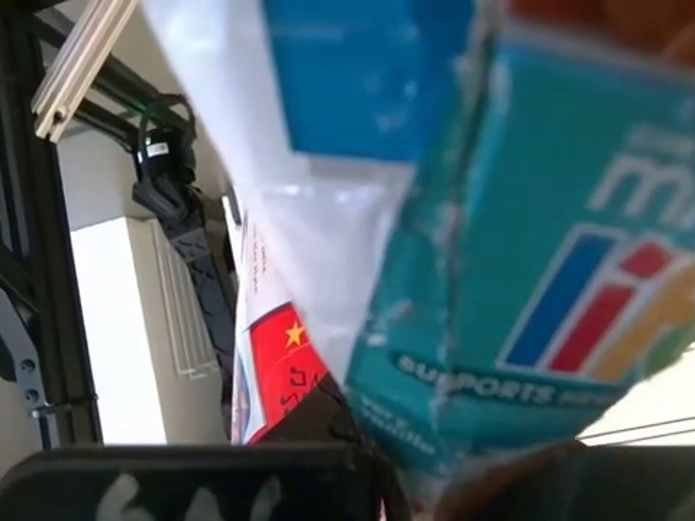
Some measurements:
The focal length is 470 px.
I'm trying to figure out how much farther back point column 159, row 332 is than point column 71, row 64. Any idea, in inches? A rough figure will do.
approximately 115 in
Compute the depth of point column 223, row 300 in camera coordinates. Report lengths in inches. A rough figure will do.
approximately 26 in
Depth-wise, point column 73, row 67 or point column 116, row 404: which comes first?
point column 73, row 67
